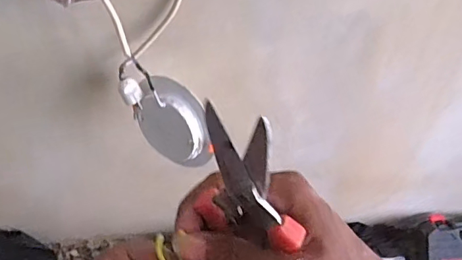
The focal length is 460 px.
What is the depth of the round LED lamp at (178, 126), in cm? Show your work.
Opposite edges: (173, 79), (173, 162)
Physical size ~ 14.0 cm
Size in the image = 162 - 79 = 83 px
Distance from the camera = focal length * physical size / size in the image = 460 * 14.0 / 83 = 77.6 cm
